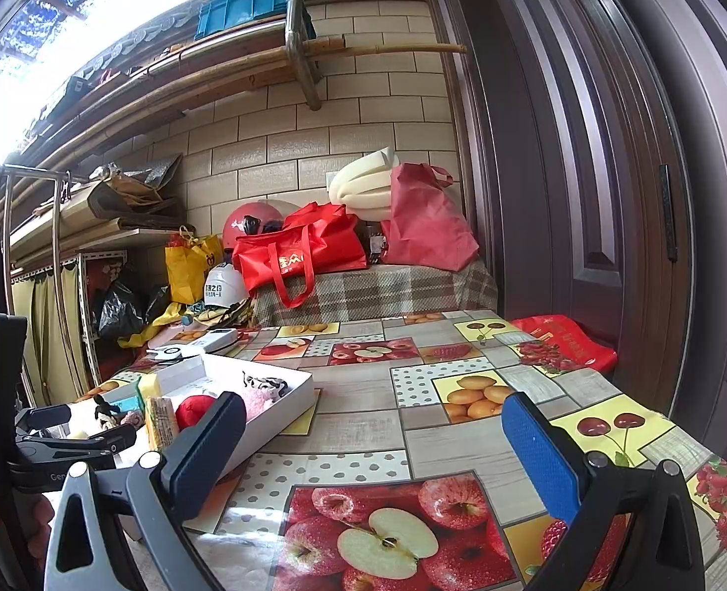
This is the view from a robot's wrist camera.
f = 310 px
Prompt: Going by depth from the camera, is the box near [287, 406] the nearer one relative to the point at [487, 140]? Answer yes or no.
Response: Yes.

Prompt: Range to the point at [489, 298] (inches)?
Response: 33.7 in.

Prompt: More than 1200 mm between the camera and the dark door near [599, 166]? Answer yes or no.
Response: No.

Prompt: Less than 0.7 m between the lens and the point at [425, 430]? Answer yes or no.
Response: Yes.

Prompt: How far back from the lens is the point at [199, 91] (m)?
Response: 0.808 m.

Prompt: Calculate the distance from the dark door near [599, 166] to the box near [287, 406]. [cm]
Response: 83.0 cm.

